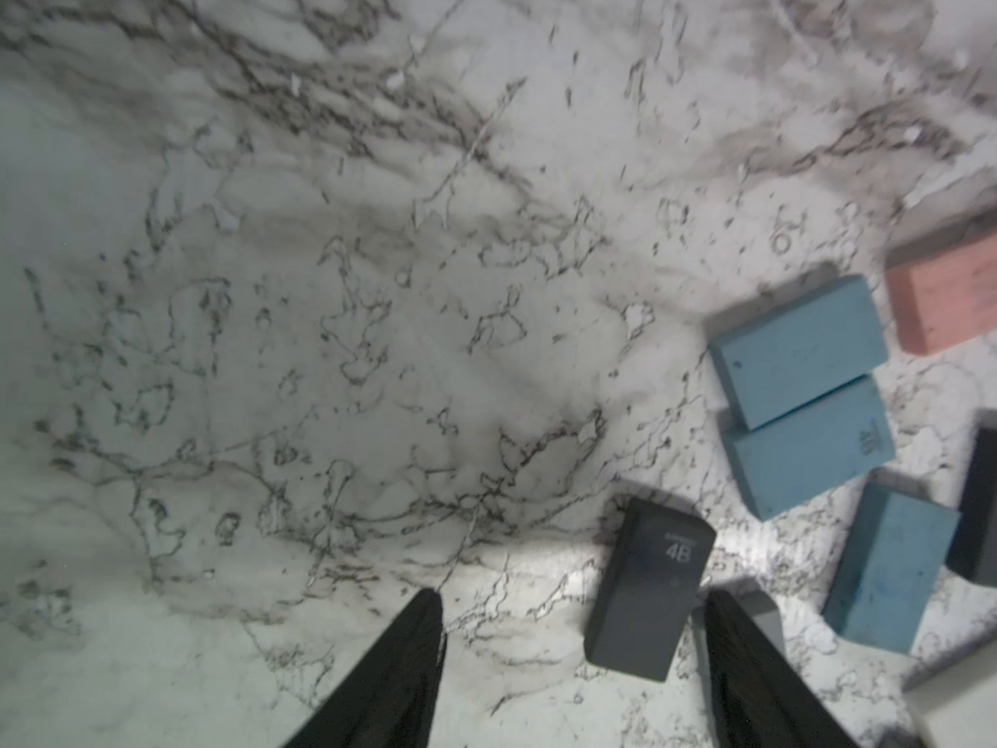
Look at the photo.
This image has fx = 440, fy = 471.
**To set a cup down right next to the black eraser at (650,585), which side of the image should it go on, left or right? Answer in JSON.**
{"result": "right"}

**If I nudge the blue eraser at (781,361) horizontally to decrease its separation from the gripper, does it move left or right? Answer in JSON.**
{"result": "left"}

